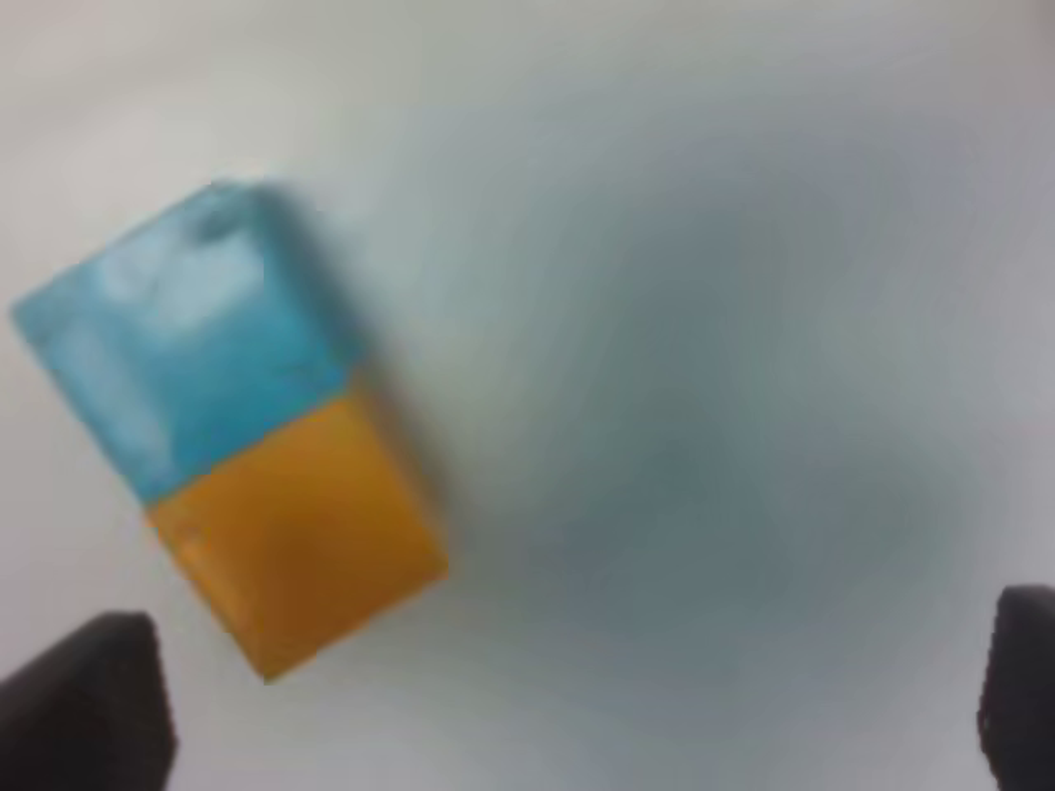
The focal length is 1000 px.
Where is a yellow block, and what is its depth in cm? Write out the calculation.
Location: (302, 536)
Edges: (251, 446), (360, 623)
Size in pixels = sqrt((360 - 251)^2 + (623 - 446)^2) = 208 px
Physical size: about 3.7 cm
Distance = focal length * physical size / size in pixels = 1000 * 3.7 / 208 = 17.8 cm
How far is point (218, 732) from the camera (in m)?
0.225
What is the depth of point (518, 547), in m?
0.226
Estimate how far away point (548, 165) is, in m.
0.207
